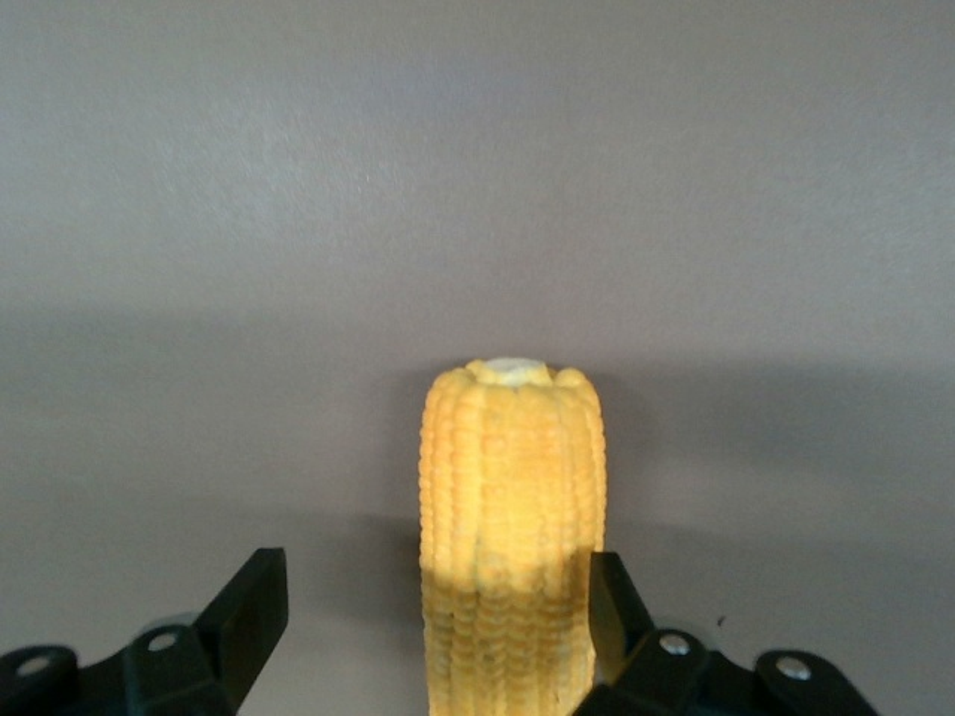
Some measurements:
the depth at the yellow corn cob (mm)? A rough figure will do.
140 mm.
